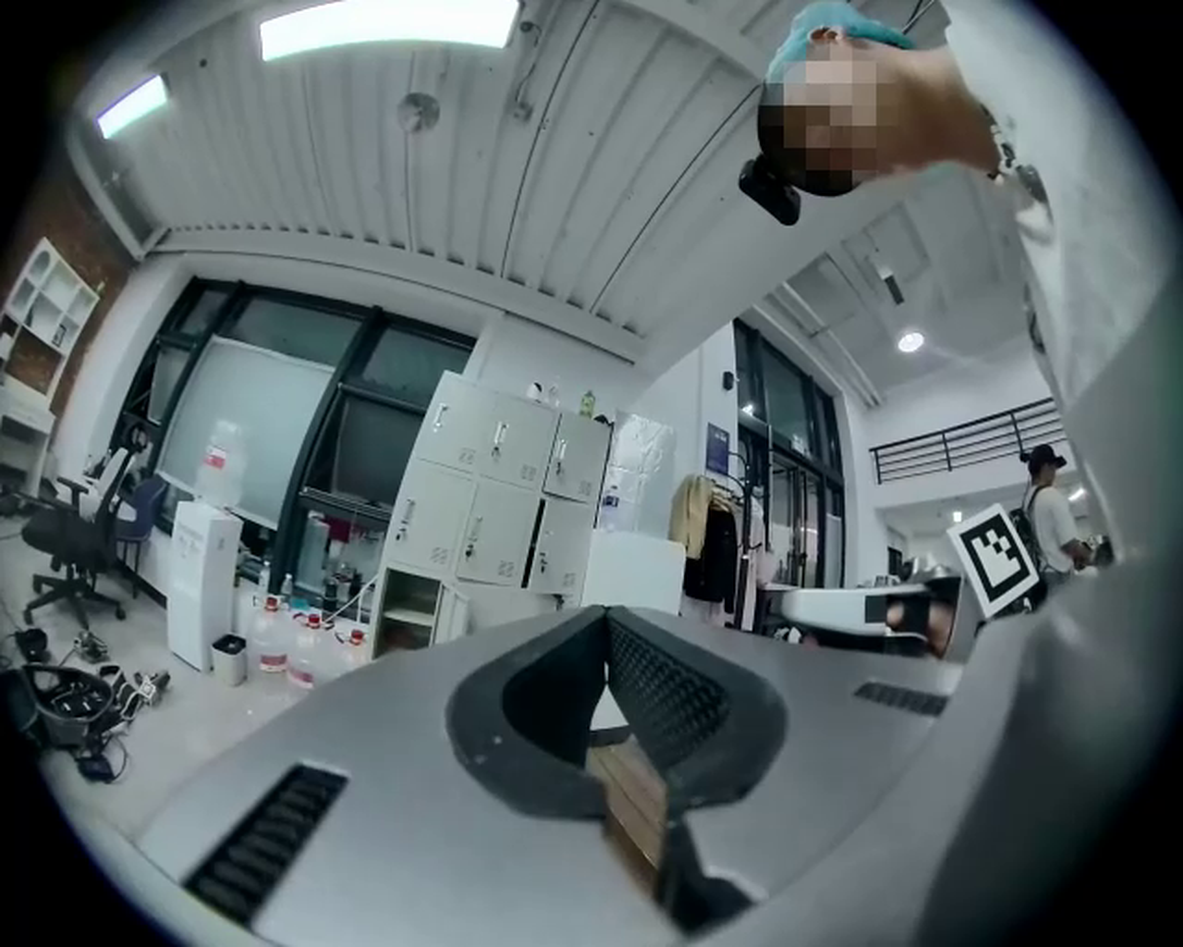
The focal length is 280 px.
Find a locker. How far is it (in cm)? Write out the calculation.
Location: (581, 442)
Edges: (569, 499), (586, 419)
Span in pixels = sqrt((586 - 569)**2 + (499 - 419)**2) = 82 px
Physical span ~ 42.5 cm
Distance = focal length * physical span / span in pixels = 280 * 42.5 / 82 = 145.1 cm
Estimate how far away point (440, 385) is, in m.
1.18
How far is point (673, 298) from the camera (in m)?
1.75
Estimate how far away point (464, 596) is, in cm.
90.8
